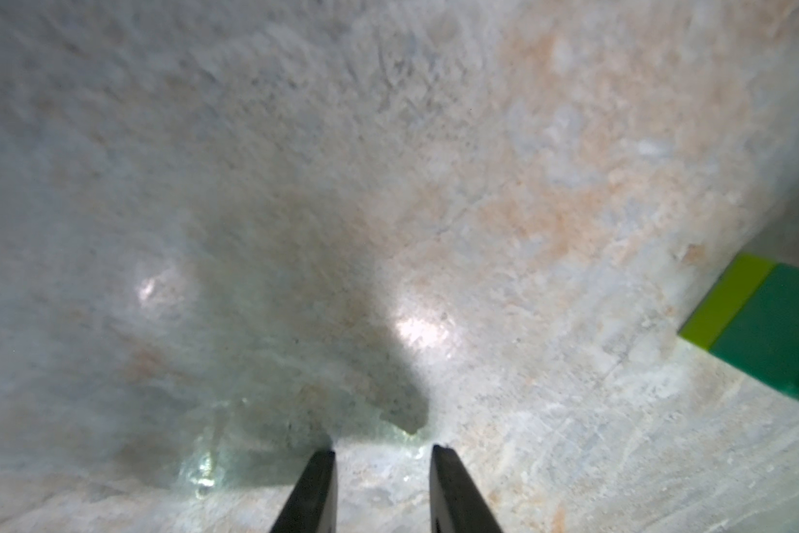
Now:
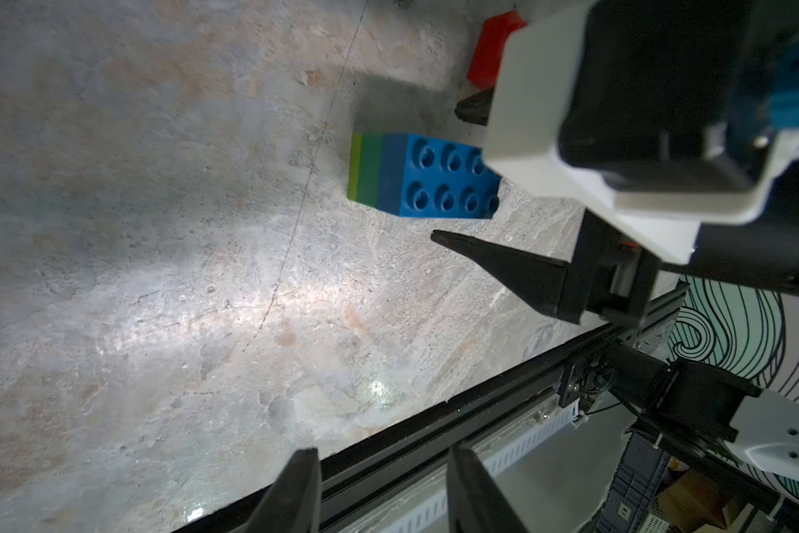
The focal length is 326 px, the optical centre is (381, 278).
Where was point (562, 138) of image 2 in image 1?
moved
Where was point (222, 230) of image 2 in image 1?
[490, 411]
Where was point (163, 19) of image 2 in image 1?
[578, 157]
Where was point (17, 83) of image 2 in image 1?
[385, 211]
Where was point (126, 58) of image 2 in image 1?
[512, 199]
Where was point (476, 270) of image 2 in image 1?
[713, 496]
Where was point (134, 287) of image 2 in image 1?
[370, 456]
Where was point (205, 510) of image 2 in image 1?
out of view
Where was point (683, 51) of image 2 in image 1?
moved
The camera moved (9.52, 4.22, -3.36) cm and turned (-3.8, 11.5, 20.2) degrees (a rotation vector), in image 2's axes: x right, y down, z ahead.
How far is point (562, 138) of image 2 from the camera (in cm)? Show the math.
Match in image 1: it moved, so can't triangulate
Estimated depth ≈ 7.9 cm
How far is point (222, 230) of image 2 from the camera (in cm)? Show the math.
Match in image 1: (490, 411)
Lens distortion: small, but non-square pixels can throw off triangulation
Estimated depth ≈ 14.6 cm
